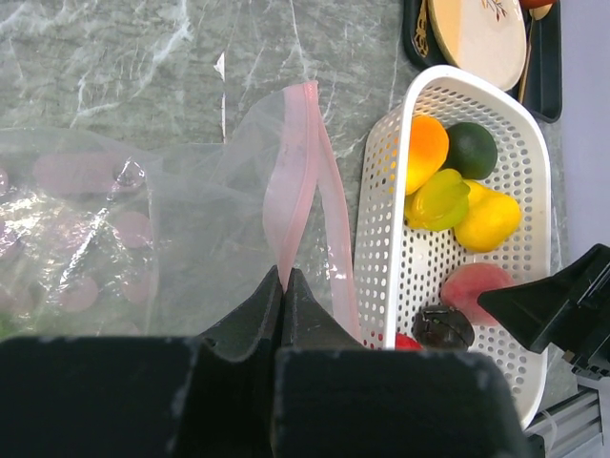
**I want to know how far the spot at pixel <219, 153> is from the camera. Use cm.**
around 32.3 centimeters

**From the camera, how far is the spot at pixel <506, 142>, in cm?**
around 44.9 centimeters

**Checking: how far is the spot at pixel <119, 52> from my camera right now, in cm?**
around 28.7 centimeters

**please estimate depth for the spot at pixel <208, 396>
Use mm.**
around 43 millimeters

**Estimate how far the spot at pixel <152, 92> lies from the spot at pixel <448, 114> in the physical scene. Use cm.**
around 31.3 centimeters

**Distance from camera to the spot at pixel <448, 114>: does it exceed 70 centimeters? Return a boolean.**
false

